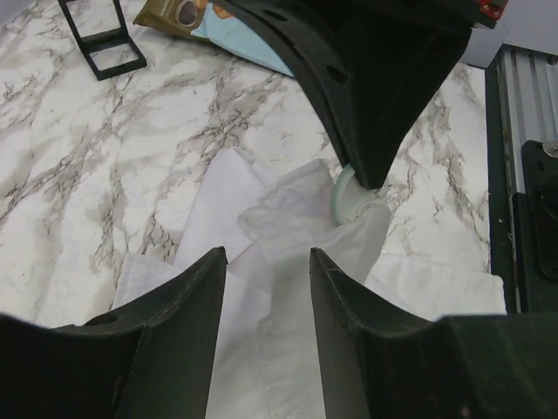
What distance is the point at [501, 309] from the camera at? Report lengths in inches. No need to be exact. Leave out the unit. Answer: 13
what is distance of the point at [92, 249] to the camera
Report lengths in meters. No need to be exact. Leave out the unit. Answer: 0.33
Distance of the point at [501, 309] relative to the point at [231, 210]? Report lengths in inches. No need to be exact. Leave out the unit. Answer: 11
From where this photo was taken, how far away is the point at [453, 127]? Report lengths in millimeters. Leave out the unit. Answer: 460
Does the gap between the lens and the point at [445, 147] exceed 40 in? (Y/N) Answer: N
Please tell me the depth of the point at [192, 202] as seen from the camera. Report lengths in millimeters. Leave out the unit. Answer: 368
